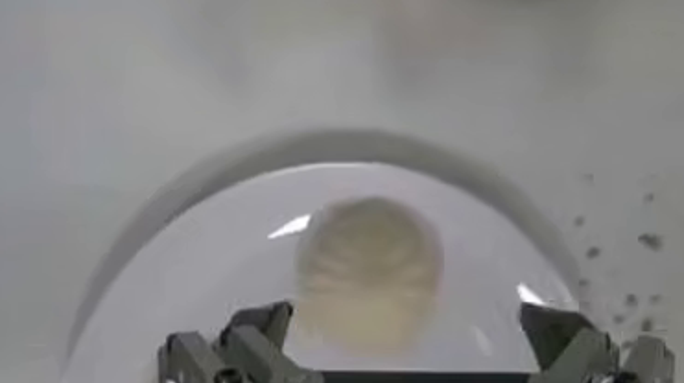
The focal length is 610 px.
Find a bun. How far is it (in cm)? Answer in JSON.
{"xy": [371, 271], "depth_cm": 34.5}
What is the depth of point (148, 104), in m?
0.343
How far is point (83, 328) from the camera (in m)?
0.327
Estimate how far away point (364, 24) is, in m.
0.362
